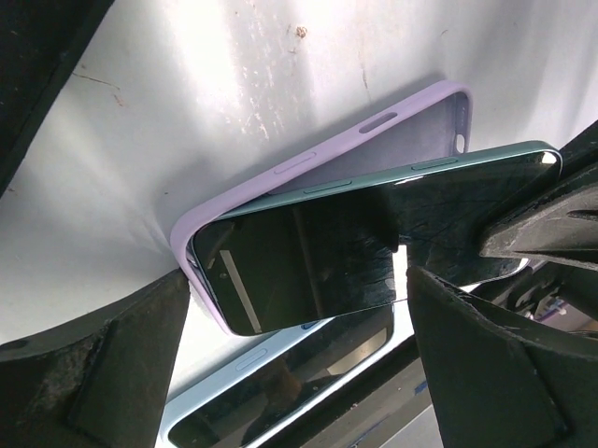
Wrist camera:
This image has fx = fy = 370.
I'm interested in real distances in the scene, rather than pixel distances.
Tell me how far it is between the spot at pixel x=512, y=104 and the spot at pixel x=243, y=307.
7.6 inches
how far away is the spot at pixel x=243, y=307 from the camera in this shot
6.1 inches
As seen in the photo, which lies farther from the camera: the spot at pixel x=126, y=280 or the spot at pixel x=14, y=247?
The spot at pixel x=126, y=280
